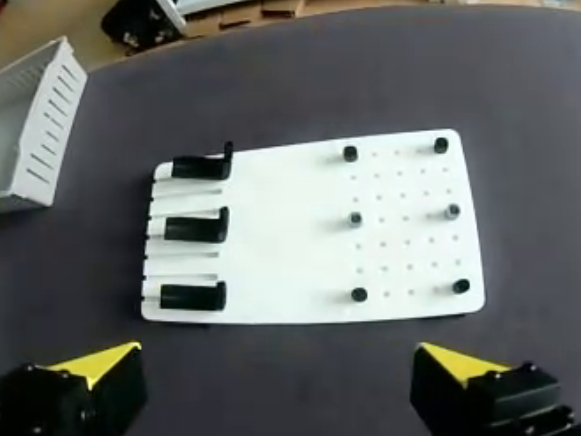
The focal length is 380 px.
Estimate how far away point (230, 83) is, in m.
0.394
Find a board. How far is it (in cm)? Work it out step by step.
Location: (311, 225)
Opposite edges: (301, 143), (315, 323)
Size in the image = sqrt((315 - 301)**2 + (323 - 143)**2) = 181 px
Real size ~ 15.9 cm
Distance = focal length * real size / size in the image = 380 * 15.9 / 181 = 33.4 cm
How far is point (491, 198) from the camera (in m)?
0.287
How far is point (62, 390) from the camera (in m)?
0.066
